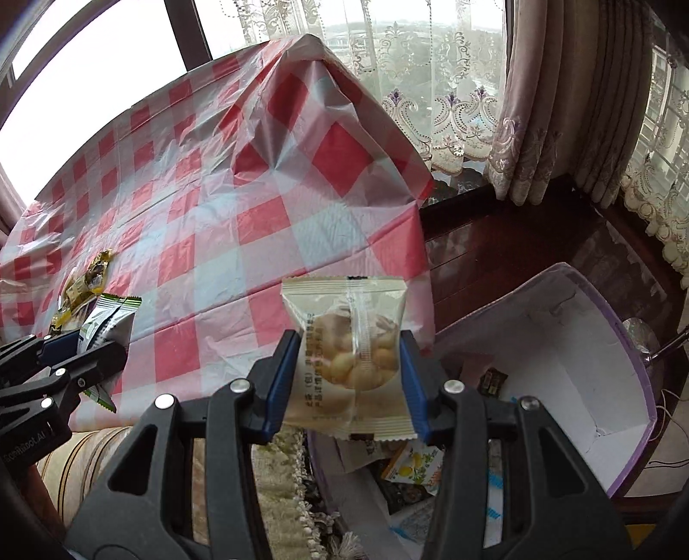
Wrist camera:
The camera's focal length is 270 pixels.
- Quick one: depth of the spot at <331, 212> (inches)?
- Maybe 9.8 inches.
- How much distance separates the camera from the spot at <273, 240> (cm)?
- About 24.7 centimeters from the camera.
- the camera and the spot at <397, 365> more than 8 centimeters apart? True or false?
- true
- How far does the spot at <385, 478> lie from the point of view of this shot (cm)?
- Somewhere near 19.4 centimeters.
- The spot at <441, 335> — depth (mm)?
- Maybe 202 millimeters.
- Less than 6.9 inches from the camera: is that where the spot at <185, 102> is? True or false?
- false
